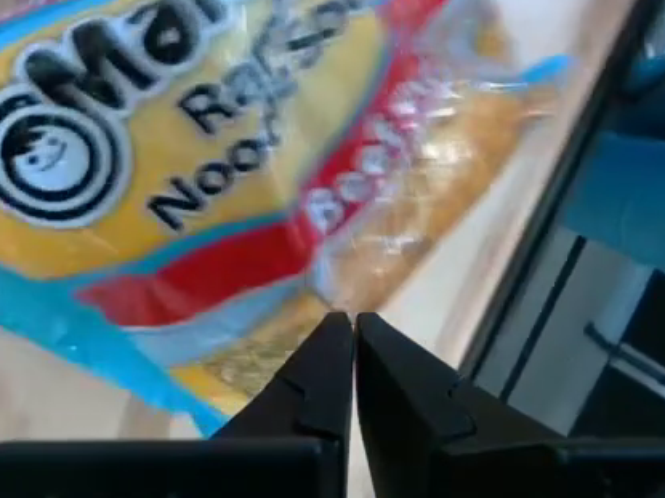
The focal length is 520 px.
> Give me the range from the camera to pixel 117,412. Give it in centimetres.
The z-distance from the camera to pixel 117,412 is 15.0 centimeters.
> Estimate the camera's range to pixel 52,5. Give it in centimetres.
Pixel 52,5 appears at a camera distance of 9.9 centimeters.
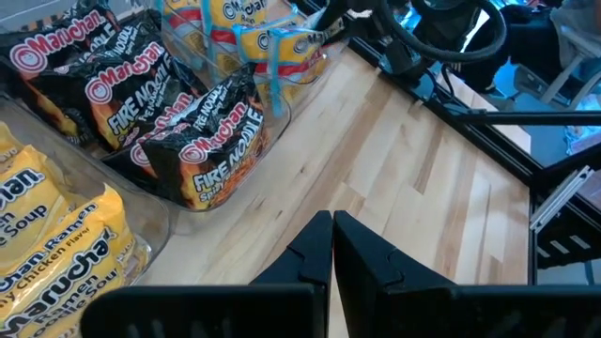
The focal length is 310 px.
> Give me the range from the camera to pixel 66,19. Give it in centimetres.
The z-distance from the camera to pixel 66,19 is 28.9 centimeters.
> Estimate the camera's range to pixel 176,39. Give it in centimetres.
Pixel 176,39 appears at a camera distance of 40.4 centimeters.
